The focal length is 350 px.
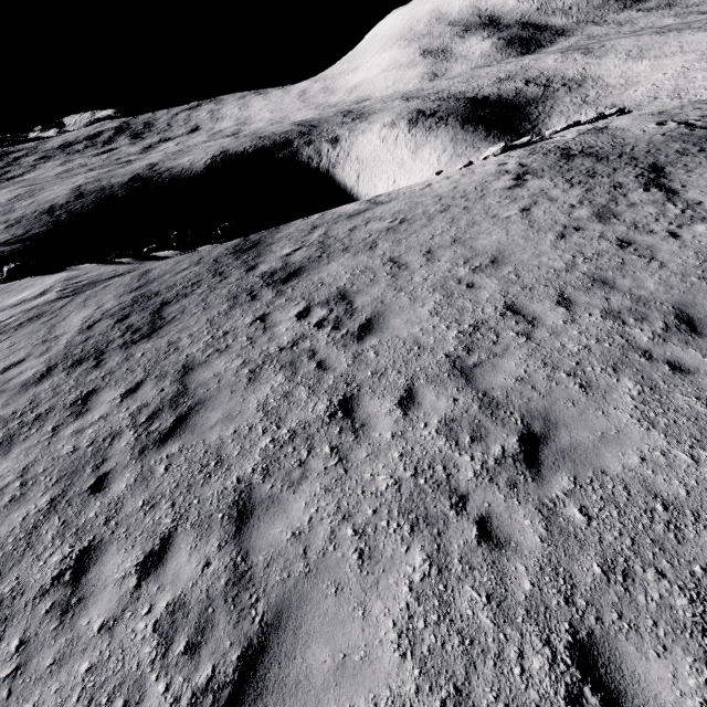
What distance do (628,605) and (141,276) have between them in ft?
50.5

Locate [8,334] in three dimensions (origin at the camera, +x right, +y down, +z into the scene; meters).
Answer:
(-10.92, -0.61, 11.18)

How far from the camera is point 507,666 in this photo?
3.11 m

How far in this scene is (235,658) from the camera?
3.52 meters

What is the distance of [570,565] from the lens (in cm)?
364

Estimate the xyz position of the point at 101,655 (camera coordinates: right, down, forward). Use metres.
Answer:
(-2.68, 3.21, 3.76)

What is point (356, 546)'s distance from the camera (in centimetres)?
417

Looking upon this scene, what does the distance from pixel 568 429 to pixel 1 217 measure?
364 ft

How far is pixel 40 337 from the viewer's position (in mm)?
10531

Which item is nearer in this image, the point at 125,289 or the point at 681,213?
the point at 681,213

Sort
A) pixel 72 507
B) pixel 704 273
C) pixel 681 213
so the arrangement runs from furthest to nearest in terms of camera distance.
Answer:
pixel 681 213
pixel 704 273
pixel 72 507

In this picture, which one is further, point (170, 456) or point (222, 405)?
point (222, 405)

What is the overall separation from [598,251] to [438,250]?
3929 mm

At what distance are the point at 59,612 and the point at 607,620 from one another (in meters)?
5.92

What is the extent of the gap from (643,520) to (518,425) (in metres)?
1.66

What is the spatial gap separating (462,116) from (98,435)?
93018 millimetres

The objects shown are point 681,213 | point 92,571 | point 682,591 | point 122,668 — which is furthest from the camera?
point 681,213

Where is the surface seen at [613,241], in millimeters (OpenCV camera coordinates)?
(6514, -2808, 8852)

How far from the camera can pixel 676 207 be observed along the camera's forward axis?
973 centimetres

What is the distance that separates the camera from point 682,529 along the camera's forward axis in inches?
146

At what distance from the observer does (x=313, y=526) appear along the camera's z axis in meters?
4.46

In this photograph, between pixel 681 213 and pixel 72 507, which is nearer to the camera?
pixel 72 507

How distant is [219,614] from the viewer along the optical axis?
12.7 ft
